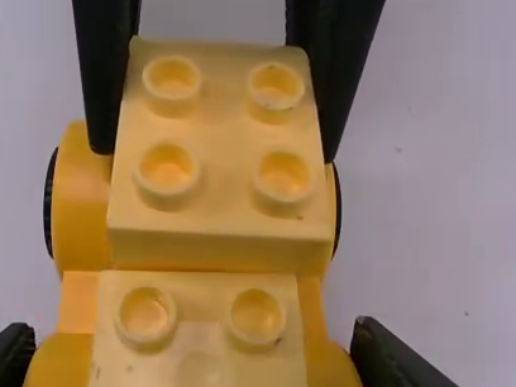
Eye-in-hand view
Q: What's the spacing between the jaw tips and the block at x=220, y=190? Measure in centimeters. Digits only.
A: 3.8
